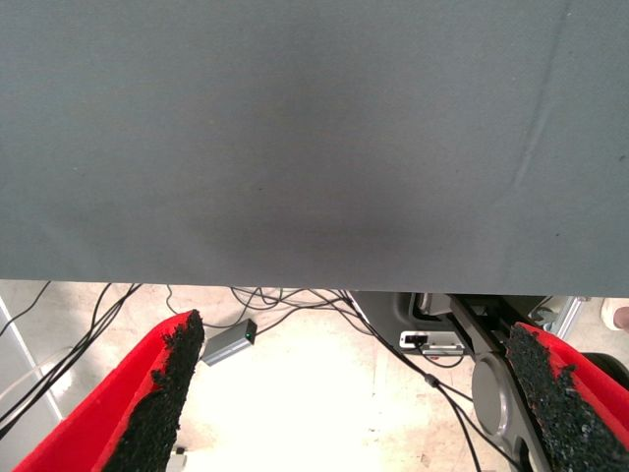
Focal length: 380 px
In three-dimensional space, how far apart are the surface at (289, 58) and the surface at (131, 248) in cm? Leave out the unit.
13.2

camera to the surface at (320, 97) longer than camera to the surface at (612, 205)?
no

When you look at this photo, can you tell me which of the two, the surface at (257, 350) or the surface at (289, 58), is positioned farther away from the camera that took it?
surface at (257, 350)

